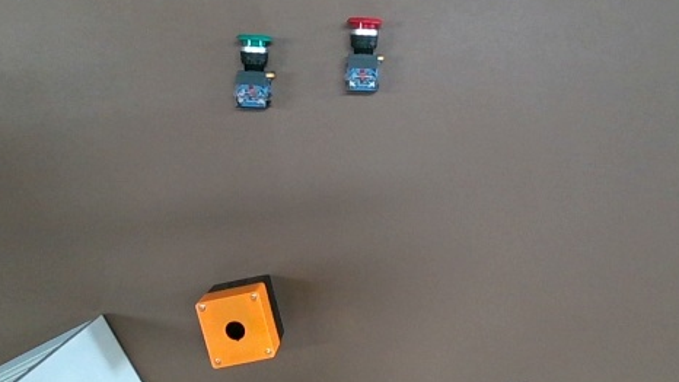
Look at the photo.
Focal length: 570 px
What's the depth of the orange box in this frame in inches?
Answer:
~24.3 inches
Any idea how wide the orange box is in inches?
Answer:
~3.3 inches
